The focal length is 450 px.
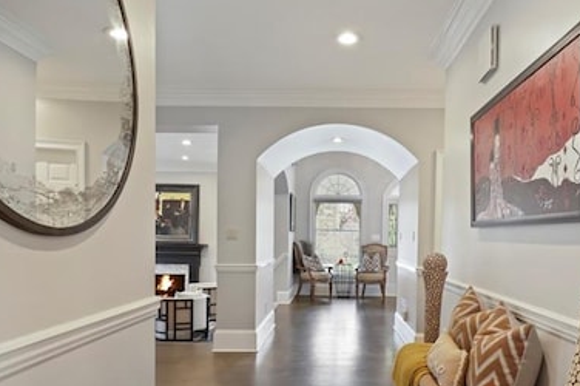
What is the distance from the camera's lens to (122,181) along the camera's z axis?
5.63ft

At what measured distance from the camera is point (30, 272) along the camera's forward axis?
1.23 meters

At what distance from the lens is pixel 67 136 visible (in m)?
1.42

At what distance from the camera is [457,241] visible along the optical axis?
115 inches

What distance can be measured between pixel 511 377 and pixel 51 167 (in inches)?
69.3

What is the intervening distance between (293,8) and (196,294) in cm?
388

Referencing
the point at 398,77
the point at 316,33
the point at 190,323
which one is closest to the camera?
the point at 316,33

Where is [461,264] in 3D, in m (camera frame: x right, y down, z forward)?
(1.11, 0.47, 2.78)

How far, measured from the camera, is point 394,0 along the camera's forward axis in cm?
270

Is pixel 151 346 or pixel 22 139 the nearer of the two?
pixel 22 139

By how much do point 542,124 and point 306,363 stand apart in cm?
304

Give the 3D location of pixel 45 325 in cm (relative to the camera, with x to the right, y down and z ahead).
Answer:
(-67, 37, 128)

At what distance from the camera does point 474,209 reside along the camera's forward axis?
2.50 meters

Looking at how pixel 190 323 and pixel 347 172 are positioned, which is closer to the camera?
pixel 190 323

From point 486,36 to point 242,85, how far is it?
2503 mm

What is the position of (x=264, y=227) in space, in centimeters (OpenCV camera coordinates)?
(-27, 41, 510)

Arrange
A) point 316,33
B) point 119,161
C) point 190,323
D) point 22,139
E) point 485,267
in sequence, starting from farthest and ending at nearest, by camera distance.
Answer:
1. point 190,323
2. point 316,33
3. point 485,267
4. point 119,161
5. point 22,139

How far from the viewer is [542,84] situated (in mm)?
1690

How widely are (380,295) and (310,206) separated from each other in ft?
7.28

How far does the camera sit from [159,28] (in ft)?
10.6

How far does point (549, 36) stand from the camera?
1.73 meters

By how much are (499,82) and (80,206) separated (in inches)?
78.0
